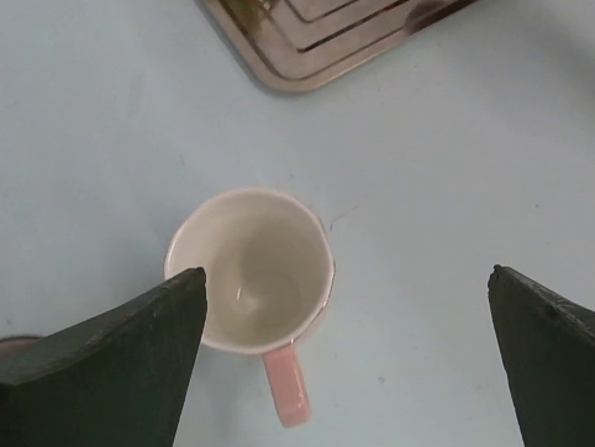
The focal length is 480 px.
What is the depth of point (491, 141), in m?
0.392
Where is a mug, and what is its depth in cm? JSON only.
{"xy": [259, 246], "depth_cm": 30.5}
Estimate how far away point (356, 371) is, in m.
0.326
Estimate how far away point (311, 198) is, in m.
0.366
